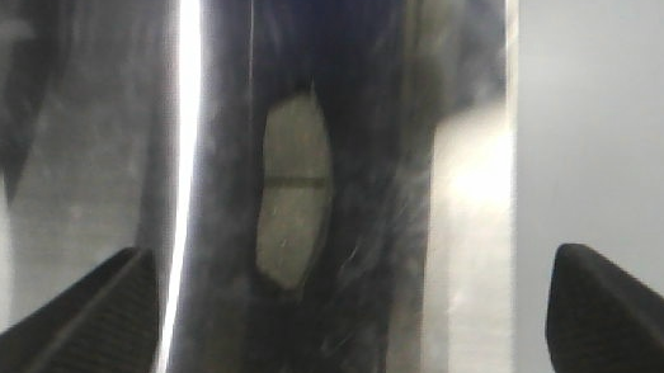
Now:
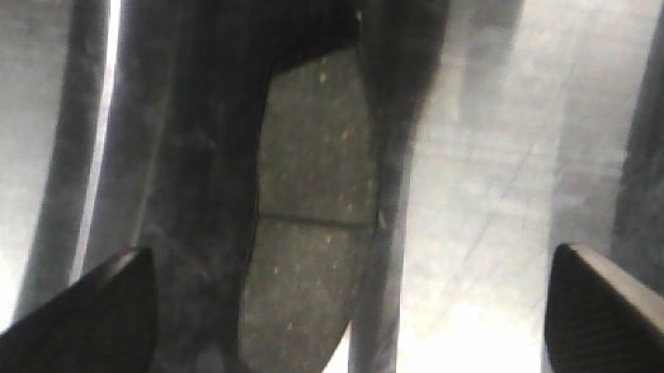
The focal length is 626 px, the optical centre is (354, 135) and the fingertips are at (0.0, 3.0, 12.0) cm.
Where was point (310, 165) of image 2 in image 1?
[290, 153]
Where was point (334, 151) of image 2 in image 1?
[303, 144]
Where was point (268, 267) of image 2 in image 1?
[270, 211]
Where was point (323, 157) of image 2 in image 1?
[297, 148]
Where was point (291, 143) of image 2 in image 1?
[280, 143]
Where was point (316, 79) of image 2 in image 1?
[291, 111]
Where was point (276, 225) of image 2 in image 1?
[273, 188]
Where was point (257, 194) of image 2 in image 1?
[263, 173]
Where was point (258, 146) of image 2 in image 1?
[263, 148]
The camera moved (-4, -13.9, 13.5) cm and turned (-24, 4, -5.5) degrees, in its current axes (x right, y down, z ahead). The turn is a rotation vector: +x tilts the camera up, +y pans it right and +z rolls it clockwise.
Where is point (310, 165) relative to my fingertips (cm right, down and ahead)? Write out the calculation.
In image 1: (290, 153)
Lens distortion: small
Without the rotation = (290, 153) rotated by (24, -4, 5.5) degrees = (250, -133)
Disparity in y = -133 - 165 = -298 px
Pixels from centre = -133 - 135 = -268 px
Depth = (focal length · move down - pixels from centre · move ahead) / disparity = (626 · (-13.9) - (-268) · 13.5) / (-298) = (-8701.4 - (-3618)) / (-298) = -5083.4 / (-298) = 17.1 cm
Right of the camera = (x - centre x) · depth / focal length = (310 - 354) · 17.1 / 626 = -1.2 cm
Down from the camera = (y - centre y) · depth / focal length = (165 - 135) · 17.1 / 626 = 0.8 cm
From the fingertips = (right, down, depth) - fingertips = (-1.2, 0.8, 17.1) - (0.0, 3.0, 12.0) = (-1.2, -2.2, 5.1) cm
Would closing now pinch that exact spot? no
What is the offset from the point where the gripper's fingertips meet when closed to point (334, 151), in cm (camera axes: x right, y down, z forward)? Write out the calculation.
In image 1: (303, 144)
Lens distortion: small
Without the rotation = (303, 144) rotated by (24, -4, 5.5) degrees = (264, -142)
Disparity in y = -142 - 151 = -293 px
Pixels from centre = -142 - 135 = -277 px
Depth = (focal length · move down - pixels from centre · move ahead) / disparity = (626 · (-13.9) - (-277) · 13.5) / (-293) = (-8701.4 - (-3739.5)) / (-293) = -4961.9 / (-293) = 16.9 cm
Right of the camera = (x - centre x) · depth / focal length = (334 - 354) · 16.9 / 626 = -0.5 cm
Down from the camera = (y - centre y) · depth / focal length = (151 - 135) · 16.9 / 626 = 0.4 cm
From the fingertips = (right, down, depth) - fingertips = (-0.5, 0.4, 16.9) - (0.0, 3.0, 12.0) = (-0.5, -2.6, 4.9) cm
Would closing now pinch that exact spot? no
